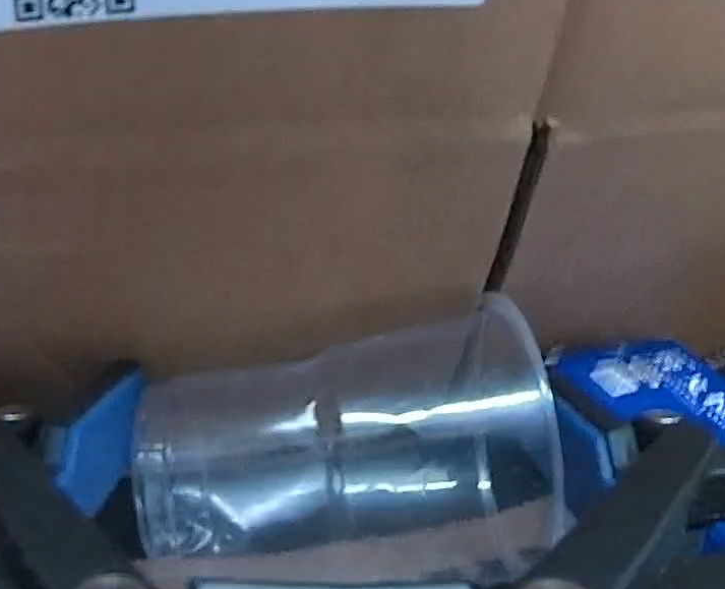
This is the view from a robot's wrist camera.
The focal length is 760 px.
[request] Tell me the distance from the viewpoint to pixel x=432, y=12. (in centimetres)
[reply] 11.8 cm.
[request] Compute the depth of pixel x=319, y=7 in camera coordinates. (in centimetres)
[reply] 11.2 cm.
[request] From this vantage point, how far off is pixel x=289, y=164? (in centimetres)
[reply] 13.3 cm.
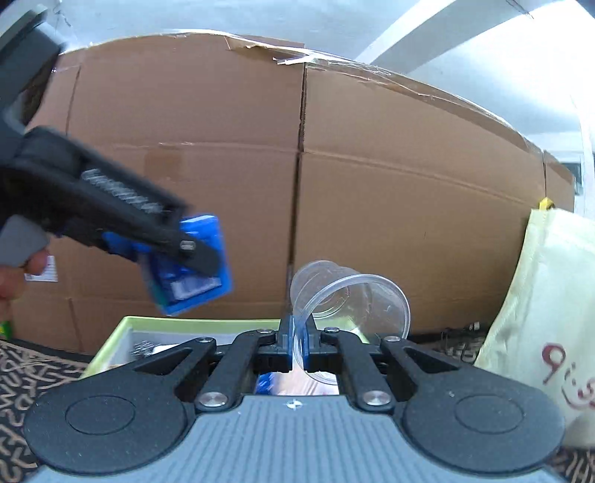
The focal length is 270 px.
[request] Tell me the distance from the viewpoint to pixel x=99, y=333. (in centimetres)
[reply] 33.5 cm.
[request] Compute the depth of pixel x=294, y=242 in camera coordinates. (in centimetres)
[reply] 37.8 cm.
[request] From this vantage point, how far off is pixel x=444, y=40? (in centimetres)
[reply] 88.8 cm.
